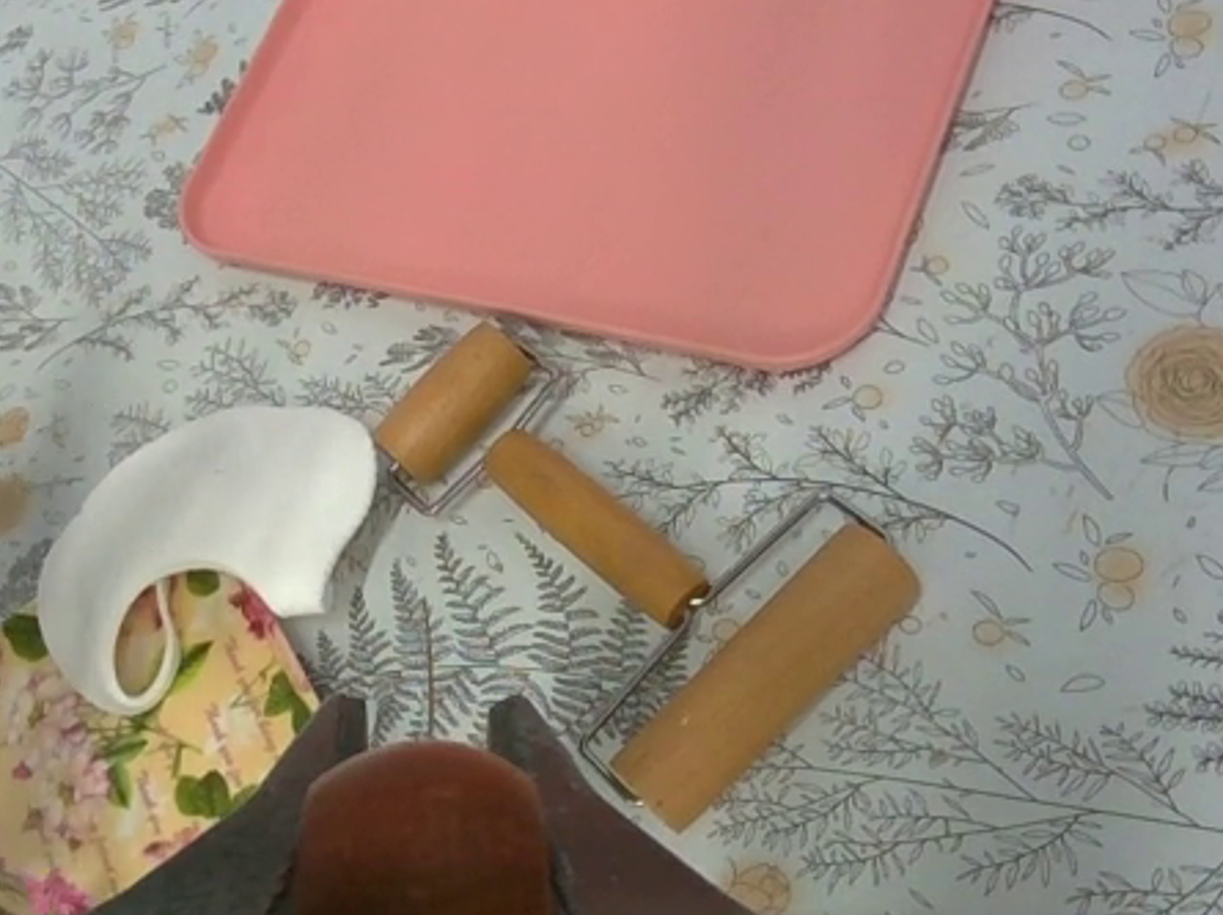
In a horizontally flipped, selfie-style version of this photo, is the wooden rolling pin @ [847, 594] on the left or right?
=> left
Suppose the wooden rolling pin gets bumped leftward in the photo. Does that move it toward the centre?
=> yes
